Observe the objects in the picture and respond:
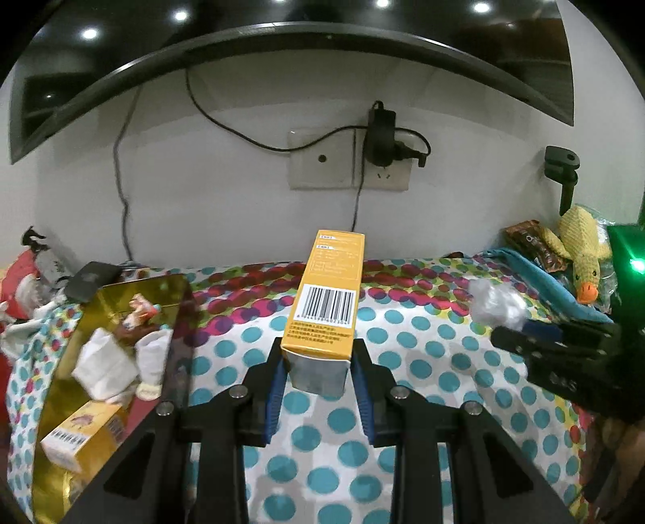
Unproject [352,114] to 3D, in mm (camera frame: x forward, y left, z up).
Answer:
(270, -44, 214)

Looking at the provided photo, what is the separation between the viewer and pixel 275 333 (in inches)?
10.65

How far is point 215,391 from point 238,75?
0.369 m

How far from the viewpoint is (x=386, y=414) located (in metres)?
0.068

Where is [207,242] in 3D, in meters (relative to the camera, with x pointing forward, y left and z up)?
(0.363, 0.176, 0.058)

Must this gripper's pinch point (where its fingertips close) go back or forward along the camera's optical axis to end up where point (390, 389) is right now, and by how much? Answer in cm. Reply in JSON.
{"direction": "back", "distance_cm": 5.5}

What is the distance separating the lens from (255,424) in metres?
0.065

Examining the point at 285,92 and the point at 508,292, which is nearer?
the point at 508,292

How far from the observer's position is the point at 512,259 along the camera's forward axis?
364 millimetres

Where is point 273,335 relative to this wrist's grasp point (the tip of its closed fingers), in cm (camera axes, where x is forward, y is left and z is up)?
(13.6, 4.9, -2.9)

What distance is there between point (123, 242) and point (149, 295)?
0.167 m

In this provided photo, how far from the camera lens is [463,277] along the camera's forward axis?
0.355 meters

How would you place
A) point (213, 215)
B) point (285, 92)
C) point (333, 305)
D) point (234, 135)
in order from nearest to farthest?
1. point (333, 305)
2. point (285, 92)
3. point (234, 135)
4. point (213, 215)

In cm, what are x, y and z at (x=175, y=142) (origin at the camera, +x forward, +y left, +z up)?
(26.7, 20.1, 19.0)

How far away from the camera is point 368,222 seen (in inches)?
14.44

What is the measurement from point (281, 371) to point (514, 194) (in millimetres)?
502

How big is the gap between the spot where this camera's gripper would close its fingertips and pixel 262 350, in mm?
140

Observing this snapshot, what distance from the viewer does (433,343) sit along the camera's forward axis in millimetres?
253

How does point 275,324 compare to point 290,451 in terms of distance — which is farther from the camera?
point 275,324

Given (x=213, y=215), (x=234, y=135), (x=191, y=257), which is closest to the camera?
(x=234, y=135)

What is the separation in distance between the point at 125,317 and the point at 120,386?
0.495ft

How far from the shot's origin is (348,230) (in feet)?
1.222

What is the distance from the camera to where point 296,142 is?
11.34 inches

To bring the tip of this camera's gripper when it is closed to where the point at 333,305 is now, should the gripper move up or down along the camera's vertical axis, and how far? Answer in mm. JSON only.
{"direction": "up", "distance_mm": 22}

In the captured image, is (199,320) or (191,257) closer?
(199,320)

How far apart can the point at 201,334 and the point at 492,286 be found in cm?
30.5

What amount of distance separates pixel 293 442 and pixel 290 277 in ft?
0.758
